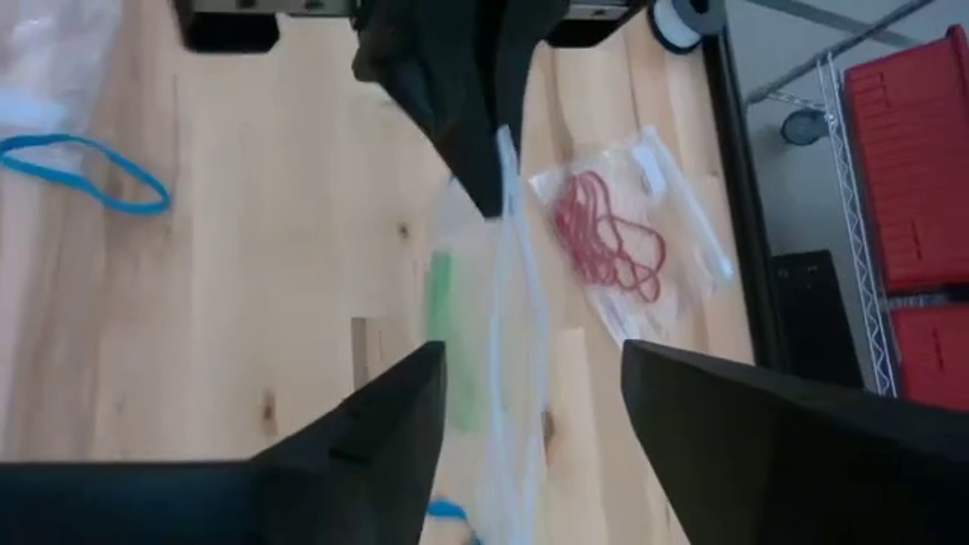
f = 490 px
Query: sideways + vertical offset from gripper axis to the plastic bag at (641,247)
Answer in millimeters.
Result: Right 119 millimeters, down 68 millimeters.
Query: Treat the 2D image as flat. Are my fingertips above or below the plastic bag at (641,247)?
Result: Below.
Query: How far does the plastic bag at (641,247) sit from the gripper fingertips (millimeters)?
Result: ~333 millimeters.
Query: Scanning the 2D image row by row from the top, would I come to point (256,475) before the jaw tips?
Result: No.
